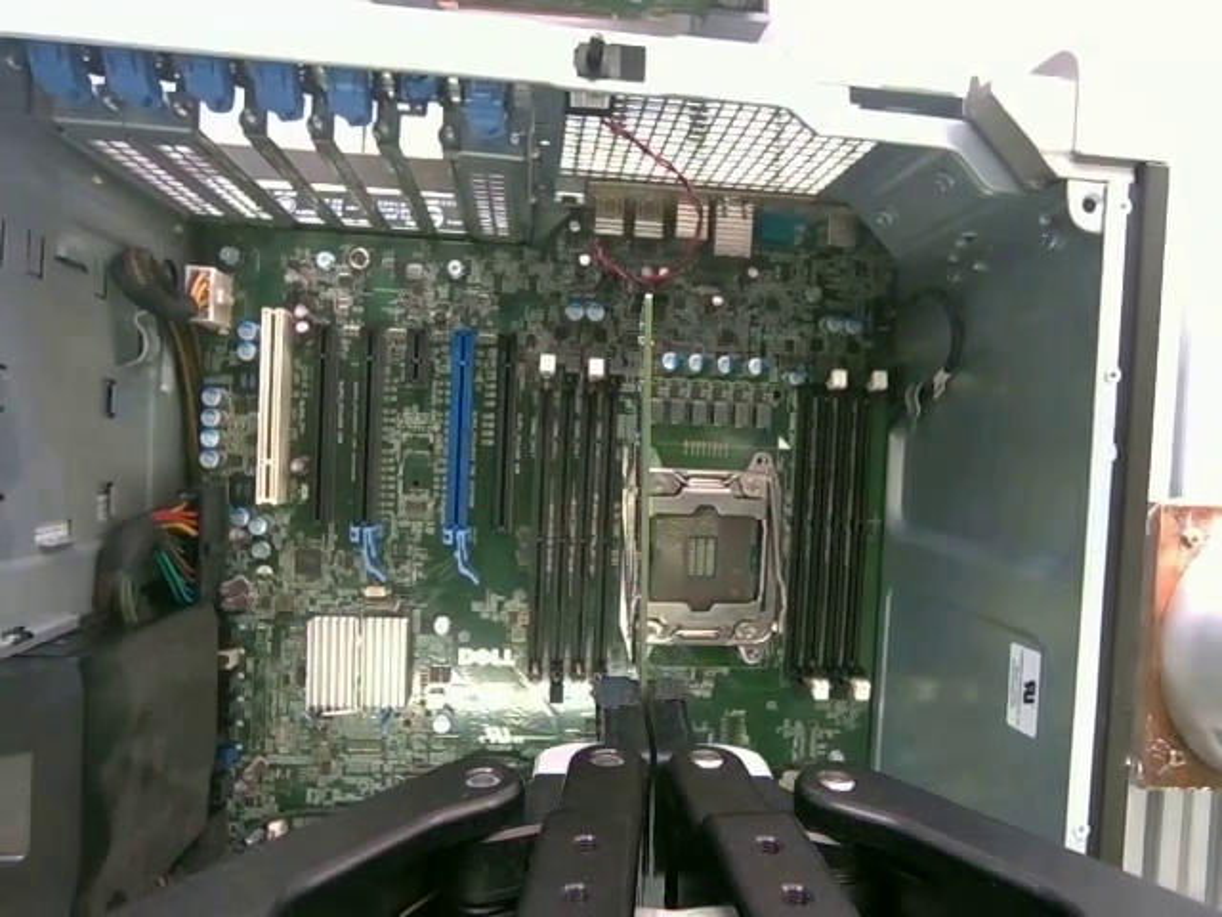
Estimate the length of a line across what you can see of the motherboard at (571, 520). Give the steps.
True size: about 30.7 cm
Endpoints: (229, 534), (881, 508)
Size in pixels = sqrt((881 - 229)^2 + (534 - 508)^2) = 653 px
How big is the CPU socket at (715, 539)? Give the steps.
True size: about 8.3 cm
Endpoints: (715, 470), (715, 644)
Size in pixels = 644 - 470 = 174 px
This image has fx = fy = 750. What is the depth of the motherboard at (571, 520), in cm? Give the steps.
Distance = focal length * true size / size in pixels = 750 * 30.7 / 653 = 35.3 cm
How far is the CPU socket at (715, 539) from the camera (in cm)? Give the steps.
Distance = focal length * true size / size in pixels = 750 * 8.3 / 174 = 35.8 cm
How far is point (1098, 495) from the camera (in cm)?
22.3
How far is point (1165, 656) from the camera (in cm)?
40.5
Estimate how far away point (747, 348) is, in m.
0.362
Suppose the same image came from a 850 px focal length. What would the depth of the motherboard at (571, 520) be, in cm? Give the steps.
Distance = focal length * true size / size in pixels = 850 * 30.7 / 653 = 40.0 cm
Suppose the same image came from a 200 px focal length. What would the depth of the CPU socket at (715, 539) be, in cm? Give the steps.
Distance = focal length * true size / size in pixels = 200 * 8.3 / 174 = 9.5 cm
